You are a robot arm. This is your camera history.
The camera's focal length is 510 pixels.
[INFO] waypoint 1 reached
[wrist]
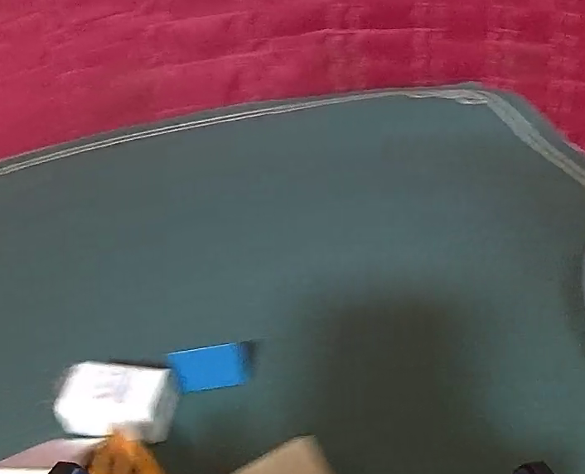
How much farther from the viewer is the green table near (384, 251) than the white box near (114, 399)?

4.4 inches.

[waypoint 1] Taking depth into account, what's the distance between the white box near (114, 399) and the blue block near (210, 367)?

1.7 inches.

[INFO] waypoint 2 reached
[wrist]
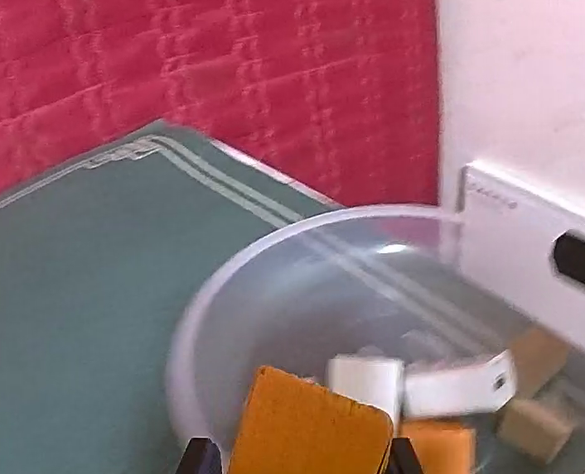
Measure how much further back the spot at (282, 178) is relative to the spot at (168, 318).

5.4 inches.

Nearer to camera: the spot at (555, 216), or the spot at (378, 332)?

The spot at (378, 332).

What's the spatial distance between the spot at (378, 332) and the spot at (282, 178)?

8.2 inches.

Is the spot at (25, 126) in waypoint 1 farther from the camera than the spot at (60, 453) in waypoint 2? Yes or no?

Yes.

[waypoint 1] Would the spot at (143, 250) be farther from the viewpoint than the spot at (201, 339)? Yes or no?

Yes.

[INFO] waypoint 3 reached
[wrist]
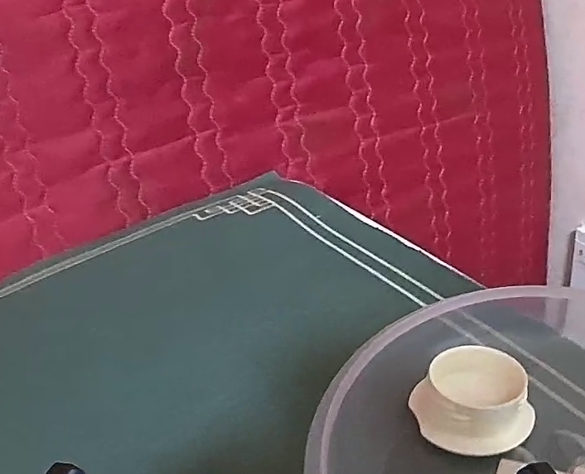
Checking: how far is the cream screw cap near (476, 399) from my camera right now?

8.4 inches.

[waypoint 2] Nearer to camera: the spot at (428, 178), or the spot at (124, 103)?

The spot at (124, 103).

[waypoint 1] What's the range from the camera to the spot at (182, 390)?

8.7 inches.

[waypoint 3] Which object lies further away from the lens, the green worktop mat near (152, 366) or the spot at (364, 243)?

The spot at (364, 243).

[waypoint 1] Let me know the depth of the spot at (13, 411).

8.5 inches.

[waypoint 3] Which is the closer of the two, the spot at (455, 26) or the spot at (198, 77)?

The spot at (198, 77).

